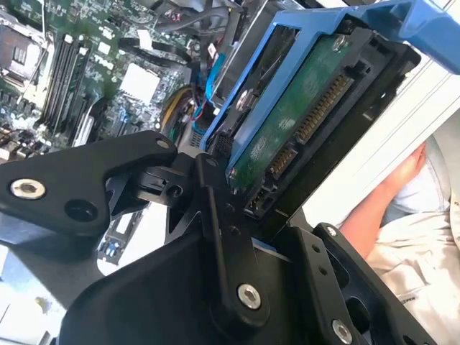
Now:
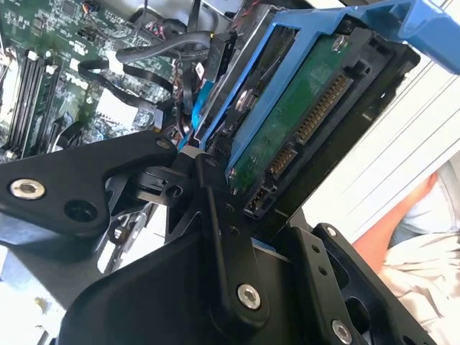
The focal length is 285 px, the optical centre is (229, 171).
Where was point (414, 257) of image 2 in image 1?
[404, 235]
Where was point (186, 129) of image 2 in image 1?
[200, 99]
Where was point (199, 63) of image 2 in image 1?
[211, 43]
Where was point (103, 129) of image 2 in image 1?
[125, 105]
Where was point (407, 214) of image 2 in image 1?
[398, 195]
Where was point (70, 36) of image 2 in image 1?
[100, 22]
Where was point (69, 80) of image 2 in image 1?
[97, 61]
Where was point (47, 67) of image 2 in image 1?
[81, 48]
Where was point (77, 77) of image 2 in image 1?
[104, 58]
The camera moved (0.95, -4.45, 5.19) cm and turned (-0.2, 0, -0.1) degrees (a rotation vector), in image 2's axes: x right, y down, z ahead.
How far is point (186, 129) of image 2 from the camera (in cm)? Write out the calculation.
Same point in image 1: (200, 99)
Lens distortion: small
Corrected for the turn = (200, 99) rotated by (0.2, 0, 0.1) degrees = (200, 98)
Parallax in y = 98 − 129 = -31 px
Pixels from centre = 98 − 171 = -73 px
Depth = (focal length × move down − pixels from centre × move ahead) ÷ parallax = (285 × (-4.45) − (-73) × 5.19) ÷ (-31) = (-1268.25 − (-378.87)) ÷ (-31) = -889.38 ÷ (-31) = 28.7 cm
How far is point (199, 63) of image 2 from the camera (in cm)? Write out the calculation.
Same point in image 1: (211, 43)
Lens distortion: small
Corrected for the turn = (211, 43) rotated by (0.2, 0, 0.1) degrees = (211, 42)
Parallax in y = 42 − 63 = -21 px
Pixels from centre = 42 − 171 = -129 px
Depth = (focal length × move down − pixels from centre × move ahead) ÷ parallax = (285 × (-4.45) − (-129) × 5.19) ÷ (-21) = (-1268.25 − (-669.51)) ÷ (-21) = -598.74 ÷ (-21) = 28.5 cm
